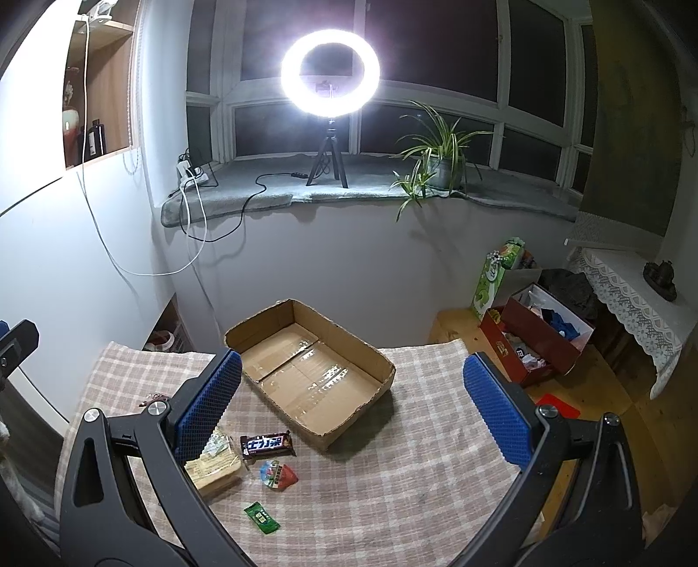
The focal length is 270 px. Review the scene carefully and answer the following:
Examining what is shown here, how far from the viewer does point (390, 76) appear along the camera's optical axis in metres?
1.15

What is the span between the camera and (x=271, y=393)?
0.40m

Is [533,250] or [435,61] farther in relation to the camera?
[435,61]

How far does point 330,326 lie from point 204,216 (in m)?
0.51

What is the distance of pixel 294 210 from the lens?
2.361 ft

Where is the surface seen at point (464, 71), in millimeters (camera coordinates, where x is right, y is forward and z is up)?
(664, 1123, 1188)

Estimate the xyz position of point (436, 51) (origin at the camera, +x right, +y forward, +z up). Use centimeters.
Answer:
(48.1, 105.9, 125.5)

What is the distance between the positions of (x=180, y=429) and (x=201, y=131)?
1.40m

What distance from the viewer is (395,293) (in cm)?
90.6

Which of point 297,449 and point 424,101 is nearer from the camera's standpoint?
point 297,449

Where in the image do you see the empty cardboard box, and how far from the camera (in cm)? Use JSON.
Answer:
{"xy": [312, 371], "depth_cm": 44.3}

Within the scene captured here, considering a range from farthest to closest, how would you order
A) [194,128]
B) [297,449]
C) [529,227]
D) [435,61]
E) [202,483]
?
[435,61], [194,128], [529,227], [297,449], [202,483]

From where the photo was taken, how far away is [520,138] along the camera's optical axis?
4.423 feet

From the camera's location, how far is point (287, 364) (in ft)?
1.48

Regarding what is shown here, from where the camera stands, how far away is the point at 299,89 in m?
0.59

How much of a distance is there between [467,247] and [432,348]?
18.74 inches

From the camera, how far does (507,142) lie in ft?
4.47

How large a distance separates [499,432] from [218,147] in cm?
153.6
